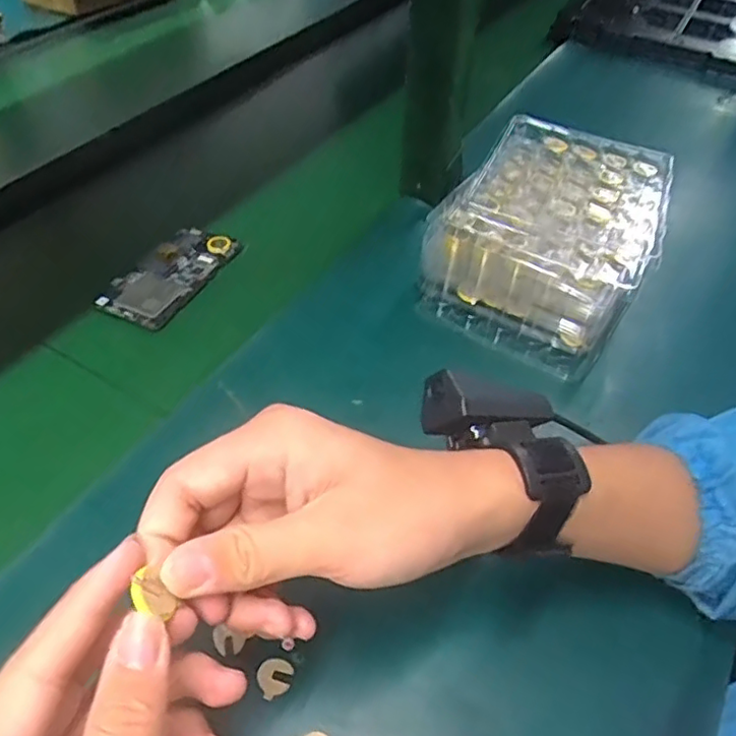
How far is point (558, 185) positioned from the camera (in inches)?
19.61

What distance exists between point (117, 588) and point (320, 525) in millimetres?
74

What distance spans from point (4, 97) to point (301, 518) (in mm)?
934

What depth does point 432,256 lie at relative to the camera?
1.571 feet

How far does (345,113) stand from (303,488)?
2.580 ft

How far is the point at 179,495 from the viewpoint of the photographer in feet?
0.798

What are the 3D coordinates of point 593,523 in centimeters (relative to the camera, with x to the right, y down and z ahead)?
(10.8, 7.4, 30.1)

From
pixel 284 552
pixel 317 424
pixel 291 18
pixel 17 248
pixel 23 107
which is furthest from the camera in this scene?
pixel 291 18

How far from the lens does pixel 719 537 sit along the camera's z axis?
0.309m

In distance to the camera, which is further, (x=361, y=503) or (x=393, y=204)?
(x=393, y=204)

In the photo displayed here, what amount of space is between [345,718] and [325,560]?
11.9cm

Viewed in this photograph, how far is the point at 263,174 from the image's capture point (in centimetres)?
104.8

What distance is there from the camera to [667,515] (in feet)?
1.004

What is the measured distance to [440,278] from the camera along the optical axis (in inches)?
19.21

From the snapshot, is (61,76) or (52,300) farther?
(52,300)

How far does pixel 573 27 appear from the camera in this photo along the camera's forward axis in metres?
0.874

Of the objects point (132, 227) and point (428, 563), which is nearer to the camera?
point (428, 563)

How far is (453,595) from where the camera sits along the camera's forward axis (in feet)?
1.124

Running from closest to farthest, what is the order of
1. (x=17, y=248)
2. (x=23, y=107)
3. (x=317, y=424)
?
(x=317, y=424) → (x=23, y=107) → (x=17, y=248)

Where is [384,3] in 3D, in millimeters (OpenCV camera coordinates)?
(19, -416, 718)

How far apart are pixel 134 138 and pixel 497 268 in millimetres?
772

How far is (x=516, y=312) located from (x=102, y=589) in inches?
13.63

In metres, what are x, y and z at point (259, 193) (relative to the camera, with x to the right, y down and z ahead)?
(-0.185, -0.299, 1.076)
